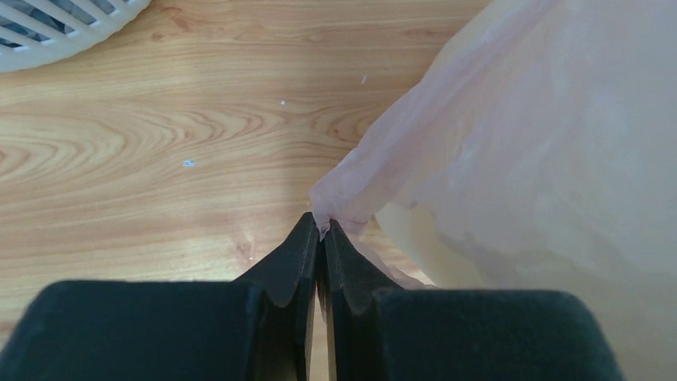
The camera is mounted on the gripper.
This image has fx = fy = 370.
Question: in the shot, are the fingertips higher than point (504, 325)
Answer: Yes.

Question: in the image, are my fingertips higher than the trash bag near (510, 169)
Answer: No.

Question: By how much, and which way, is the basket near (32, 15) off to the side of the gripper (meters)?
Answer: Left 0.141 m.

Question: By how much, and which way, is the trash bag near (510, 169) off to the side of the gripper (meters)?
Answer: Right 0.138 m.

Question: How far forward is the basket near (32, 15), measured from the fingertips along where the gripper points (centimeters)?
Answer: 8.9 cm.

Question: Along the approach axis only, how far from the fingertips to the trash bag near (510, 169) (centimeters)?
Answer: 10.0 cm.

